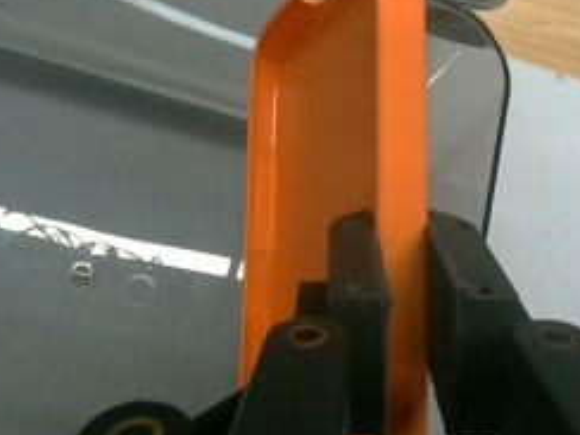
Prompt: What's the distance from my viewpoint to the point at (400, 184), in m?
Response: About 0.094 m from the camera.

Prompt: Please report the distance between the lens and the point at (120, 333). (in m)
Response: 0.200 m, roughly.

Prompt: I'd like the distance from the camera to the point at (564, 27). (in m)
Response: It's about 0.287 m away.

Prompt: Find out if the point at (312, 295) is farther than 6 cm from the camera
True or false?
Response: true

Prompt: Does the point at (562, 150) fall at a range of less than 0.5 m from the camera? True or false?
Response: true

